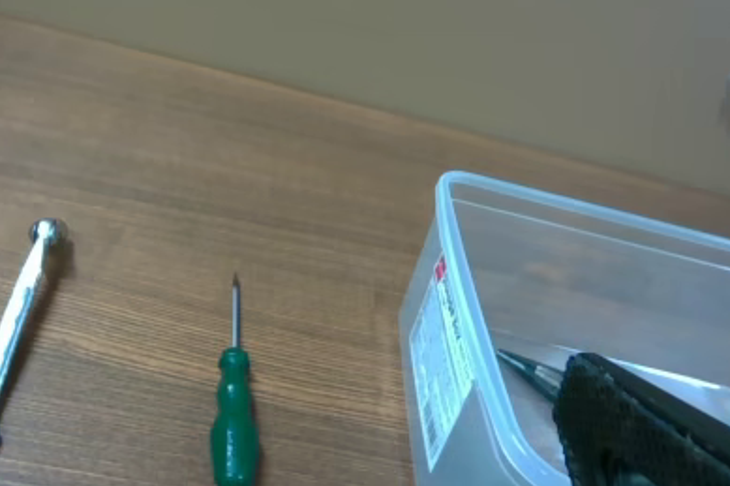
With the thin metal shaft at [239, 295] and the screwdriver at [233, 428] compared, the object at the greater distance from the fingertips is the thin metal shaft.
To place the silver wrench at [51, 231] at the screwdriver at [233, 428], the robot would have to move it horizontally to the right in the image.
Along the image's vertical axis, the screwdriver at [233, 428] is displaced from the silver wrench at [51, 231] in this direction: down.
